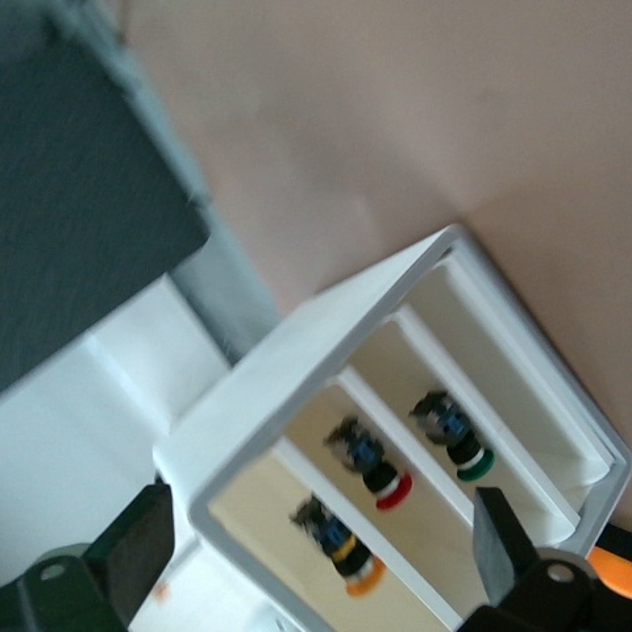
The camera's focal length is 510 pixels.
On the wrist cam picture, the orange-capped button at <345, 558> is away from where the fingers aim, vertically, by 13.1 cm down.
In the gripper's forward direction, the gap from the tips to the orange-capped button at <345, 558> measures 20.0 cm.
